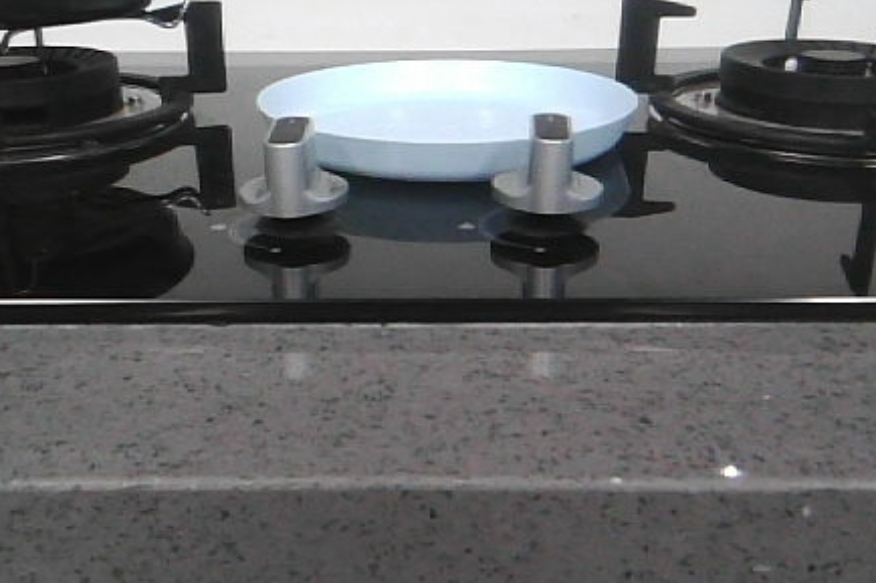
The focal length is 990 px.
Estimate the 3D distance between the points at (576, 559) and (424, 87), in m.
0.38
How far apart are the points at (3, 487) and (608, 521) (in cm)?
14.4
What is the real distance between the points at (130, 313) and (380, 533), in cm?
12.3
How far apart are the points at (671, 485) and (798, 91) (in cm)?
31.3
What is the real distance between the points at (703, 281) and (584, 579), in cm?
65.1
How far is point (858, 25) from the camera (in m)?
0.77
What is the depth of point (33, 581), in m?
0.24
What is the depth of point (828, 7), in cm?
76.9
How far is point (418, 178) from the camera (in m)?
0.42
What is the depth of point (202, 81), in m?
0.55
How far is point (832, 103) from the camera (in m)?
0.47
